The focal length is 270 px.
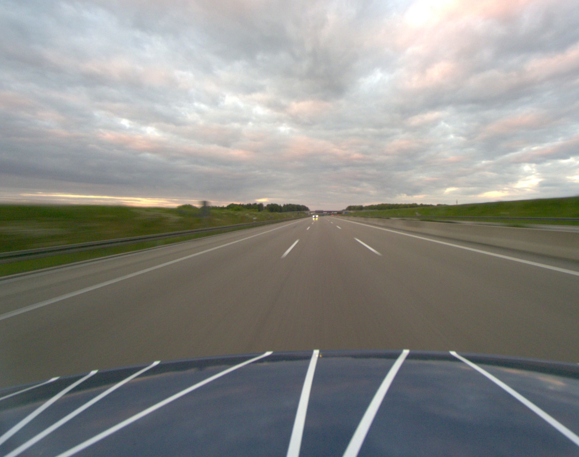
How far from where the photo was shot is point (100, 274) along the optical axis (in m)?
9.16

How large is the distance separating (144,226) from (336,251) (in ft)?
50.7

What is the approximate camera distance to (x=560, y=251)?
23.0 feet

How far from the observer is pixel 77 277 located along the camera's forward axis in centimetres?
874

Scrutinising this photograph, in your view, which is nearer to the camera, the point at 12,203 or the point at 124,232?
the point at 12,203

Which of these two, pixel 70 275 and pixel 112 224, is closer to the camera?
pixel 70 275

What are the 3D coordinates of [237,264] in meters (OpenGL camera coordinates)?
(-1.75, -1.23, -9.56)

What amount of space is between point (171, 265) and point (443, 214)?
64.6 m

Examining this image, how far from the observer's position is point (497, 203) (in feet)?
145

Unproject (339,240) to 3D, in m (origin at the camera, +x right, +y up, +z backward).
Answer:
(3.12, -0.74, -16.04)

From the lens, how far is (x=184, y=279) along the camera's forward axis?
7.68 metres

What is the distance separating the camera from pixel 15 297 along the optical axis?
6.83 m

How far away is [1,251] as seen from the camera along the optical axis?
11.7 meters

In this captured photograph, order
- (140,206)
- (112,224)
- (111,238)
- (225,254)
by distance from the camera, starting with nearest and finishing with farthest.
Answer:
(225,254) → (111,238) → (112,224) → (140,206)

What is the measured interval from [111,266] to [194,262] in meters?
2.90

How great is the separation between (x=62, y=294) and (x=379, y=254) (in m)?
9.42

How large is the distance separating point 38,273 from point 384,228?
22.9 m

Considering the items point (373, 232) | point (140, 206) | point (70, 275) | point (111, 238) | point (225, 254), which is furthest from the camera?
point (140, 206)

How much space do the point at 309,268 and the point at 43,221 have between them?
47.9 feet

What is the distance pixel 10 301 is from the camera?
6.56 m

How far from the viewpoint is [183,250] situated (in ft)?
47.3

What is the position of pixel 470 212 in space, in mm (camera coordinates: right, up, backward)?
(36352, 3194, -49306)

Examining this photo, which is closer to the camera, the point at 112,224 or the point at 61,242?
the point at 61,242
